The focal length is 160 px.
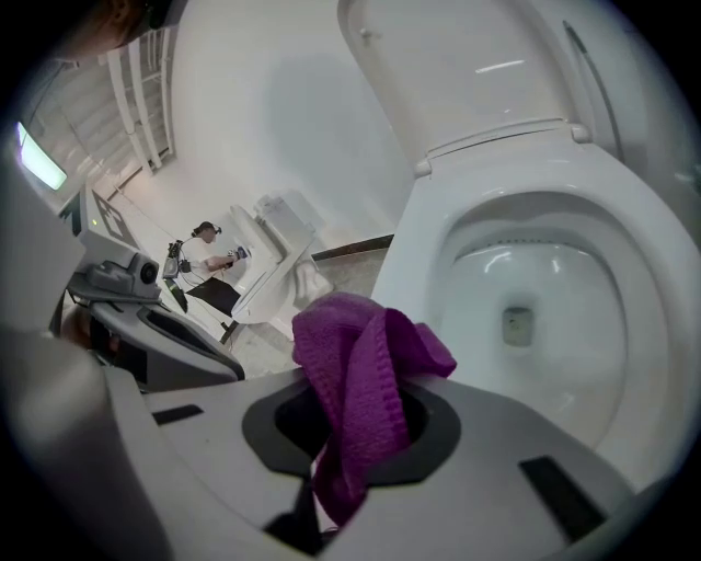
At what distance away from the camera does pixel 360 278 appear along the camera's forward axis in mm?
1130

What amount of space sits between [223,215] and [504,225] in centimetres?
320.5

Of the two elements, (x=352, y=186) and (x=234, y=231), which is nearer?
(x=352, y=186)

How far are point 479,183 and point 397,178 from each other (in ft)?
2.140

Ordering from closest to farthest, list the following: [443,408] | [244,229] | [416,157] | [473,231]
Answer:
1. [443,408]
2. [473,231]
3. [416,157]
4. [244,229]

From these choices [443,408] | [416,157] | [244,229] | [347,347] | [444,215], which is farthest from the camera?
[244,229]

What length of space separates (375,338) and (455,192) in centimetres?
28.1

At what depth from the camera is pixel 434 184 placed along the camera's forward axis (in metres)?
0.279

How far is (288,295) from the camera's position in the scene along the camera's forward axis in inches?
39.45

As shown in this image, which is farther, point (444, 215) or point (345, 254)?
point (345, 254)

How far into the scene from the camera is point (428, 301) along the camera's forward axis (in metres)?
0.148

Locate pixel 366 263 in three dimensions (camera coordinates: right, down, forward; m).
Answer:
(0.094, -0.121, 1.221)

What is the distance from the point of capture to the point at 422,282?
162mm

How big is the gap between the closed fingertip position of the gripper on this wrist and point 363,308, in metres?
0.037

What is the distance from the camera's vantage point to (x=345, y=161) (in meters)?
0.812

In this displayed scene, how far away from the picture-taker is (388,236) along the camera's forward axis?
1.101 meters

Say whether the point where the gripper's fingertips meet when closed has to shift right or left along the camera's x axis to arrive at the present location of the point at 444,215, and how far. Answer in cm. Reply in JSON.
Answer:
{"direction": "right", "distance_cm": 13.7}

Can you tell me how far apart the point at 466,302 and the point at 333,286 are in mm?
1019

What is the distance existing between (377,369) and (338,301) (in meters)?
0.053

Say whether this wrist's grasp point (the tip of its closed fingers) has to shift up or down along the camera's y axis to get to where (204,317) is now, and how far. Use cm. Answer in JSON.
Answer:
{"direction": "down", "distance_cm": 52.2}

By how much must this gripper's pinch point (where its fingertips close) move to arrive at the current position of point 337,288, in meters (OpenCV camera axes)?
(-0.110, 0.013, 1.122)

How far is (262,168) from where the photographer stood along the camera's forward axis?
3.672 ft

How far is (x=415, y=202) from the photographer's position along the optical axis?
0.274 m

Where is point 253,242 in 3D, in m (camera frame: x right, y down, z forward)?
(-0.588, -0.219, 0.882)

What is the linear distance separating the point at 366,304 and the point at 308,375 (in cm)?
5.8

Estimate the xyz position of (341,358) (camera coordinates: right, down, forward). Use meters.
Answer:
(-0.006, 0.040, 0.079)

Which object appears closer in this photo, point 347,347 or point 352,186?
point 347,347
